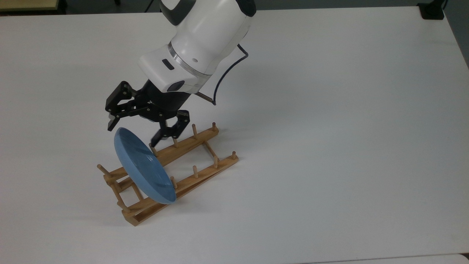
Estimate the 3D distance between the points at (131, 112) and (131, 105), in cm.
2.4
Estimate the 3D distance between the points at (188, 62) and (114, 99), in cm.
15.5
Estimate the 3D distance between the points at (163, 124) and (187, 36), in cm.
18.8
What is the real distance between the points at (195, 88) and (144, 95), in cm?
9.6
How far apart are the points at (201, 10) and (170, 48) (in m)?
0.081
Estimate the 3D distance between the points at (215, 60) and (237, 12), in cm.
8.7
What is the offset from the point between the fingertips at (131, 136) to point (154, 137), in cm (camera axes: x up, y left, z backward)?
-0.2, -4.3, -1.6
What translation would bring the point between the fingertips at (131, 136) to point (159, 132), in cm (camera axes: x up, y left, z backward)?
0.8, -5.3, -0.7
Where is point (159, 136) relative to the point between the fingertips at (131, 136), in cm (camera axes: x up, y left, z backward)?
-0.1, -5.6, -0.1
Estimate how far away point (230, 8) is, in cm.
46.6
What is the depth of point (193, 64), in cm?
51.7
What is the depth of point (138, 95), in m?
0.574
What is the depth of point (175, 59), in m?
0.512
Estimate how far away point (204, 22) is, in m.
0.479
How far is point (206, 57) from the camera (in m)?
0.509
